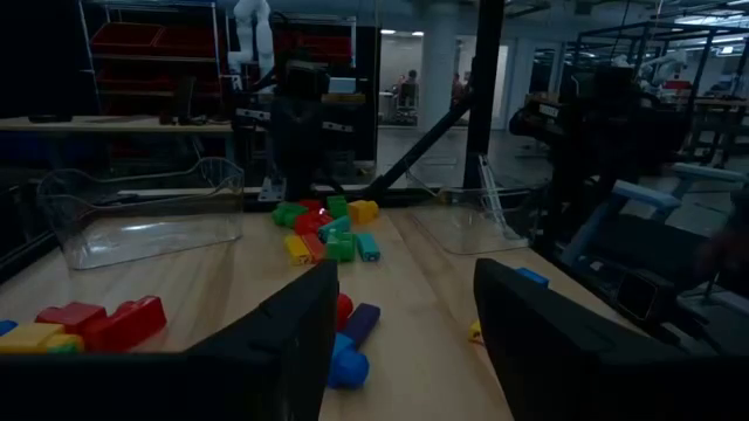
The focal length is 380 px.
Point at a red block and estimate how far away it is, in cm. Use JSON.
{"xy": [121, 331], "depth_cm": 34.7}
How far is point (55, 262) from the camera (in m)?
0.52
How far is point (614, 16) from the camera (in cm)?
414.0
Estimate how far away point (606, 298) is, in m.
0.46
